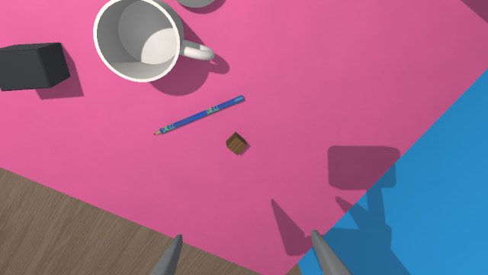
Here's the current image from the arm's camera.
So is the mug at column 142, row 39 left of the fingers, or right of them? Left
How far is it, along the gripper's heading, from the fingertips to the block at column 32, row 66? 16.0 cm
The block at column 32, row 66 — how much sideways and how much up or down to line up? 21.4 cm to the left, then 8.6 cm up
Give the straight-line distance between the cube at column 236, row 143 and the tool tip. 24.0 cm
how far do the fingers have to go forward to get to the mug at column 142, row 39 21.9 cm
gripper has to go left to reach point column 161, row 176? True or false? True
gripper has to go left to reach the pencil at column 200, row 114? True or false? True
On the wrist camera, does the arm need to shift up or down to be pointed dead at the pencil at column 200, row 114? Up
